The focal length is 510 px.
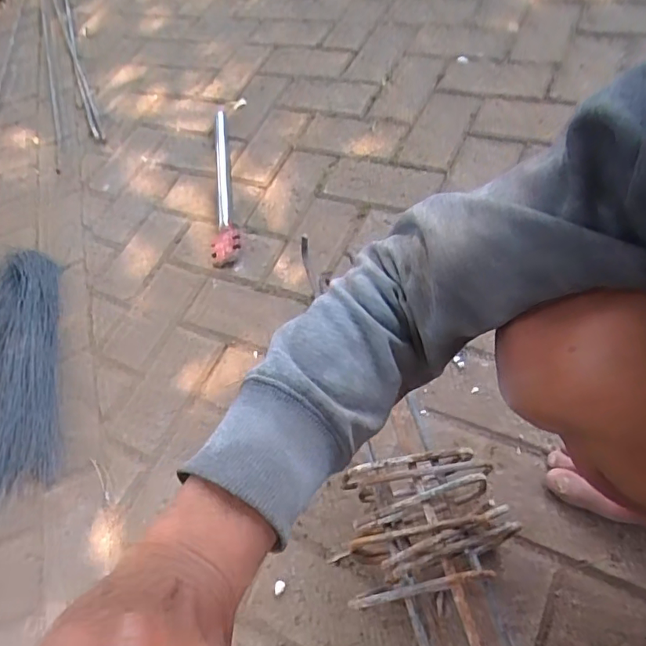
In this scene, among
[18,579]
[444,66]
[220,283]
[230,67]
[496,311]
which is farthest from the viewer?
[230,67]

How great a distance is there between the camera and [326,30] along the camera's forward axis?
46.72 inches

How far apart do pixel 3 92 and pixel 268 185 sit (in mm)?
727

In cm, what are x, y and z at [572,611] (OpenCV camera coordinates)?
(25.6, 29.5, 53.2)

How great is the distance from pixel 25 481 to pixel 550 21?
125.1cm

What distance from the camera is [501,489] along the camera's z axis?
0.603m

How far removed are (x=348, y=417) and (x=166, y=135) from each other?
92.8cm

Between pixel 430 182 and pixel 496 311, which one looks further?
pixel 430 182

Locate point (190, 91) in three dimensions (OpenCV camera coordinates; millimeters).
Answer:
(-288, -505, 1102)

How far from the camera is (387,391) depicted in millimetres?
324

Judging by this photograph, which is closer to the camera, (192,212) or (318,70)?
(192,212)

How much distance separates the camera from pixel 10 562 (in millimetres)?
681

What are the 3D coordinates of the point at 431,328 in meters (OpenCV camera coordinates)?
(0.065, 0.003, 0.307)

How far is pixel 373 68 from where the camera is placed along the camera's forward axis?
1099 millimetres

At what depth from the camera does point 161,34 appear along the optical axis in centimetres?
120.9

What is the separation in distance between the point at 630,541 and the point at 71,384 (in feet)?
2.517

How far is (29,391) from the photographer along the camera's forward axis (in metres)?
0.776

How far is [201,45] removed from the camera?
1.193 metres

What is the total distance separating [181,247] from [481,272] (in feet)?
2.401

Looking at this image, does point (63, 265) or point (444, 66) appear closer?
point (63, 265)

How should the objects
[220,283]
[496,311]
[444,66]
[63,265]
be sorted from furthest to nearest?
[444,66] → [63,265] → [220,283] → [496,311]

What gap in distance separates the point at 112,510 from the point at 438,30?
112.9 centimetres

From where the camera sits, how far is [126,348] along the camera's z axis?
0.820m
